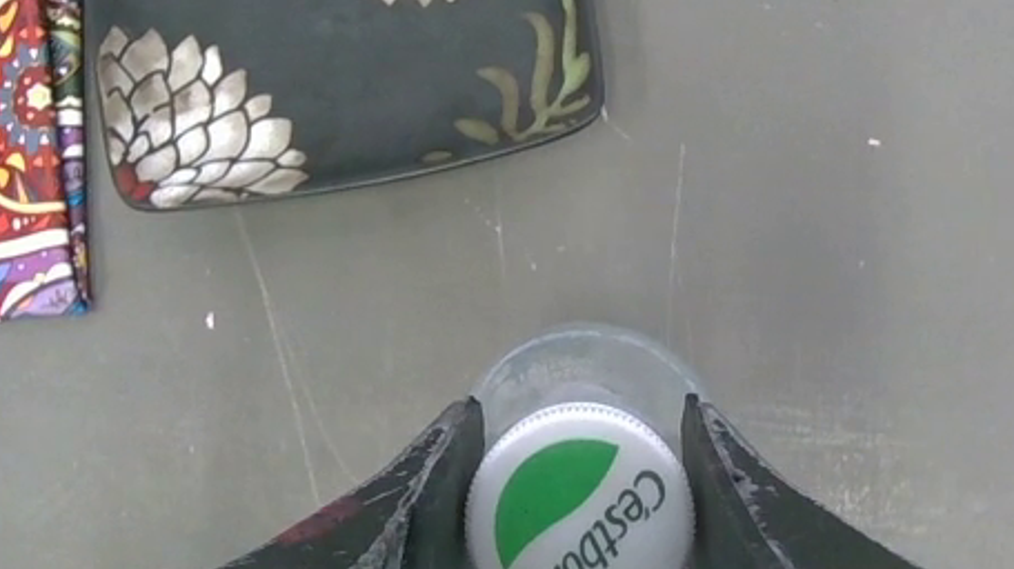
How far is the green leaf located at <565, 472> from me, looking through this camera? Use mm. Digits only.
118
Estimate the real-world distance between the green leaf located at <565, 472> and the white cap located at <579, 516>. Use mm. Digits only.
6
How big is the green leaf located at <565, 472> along its longest side? Use mm. Digits only.
19
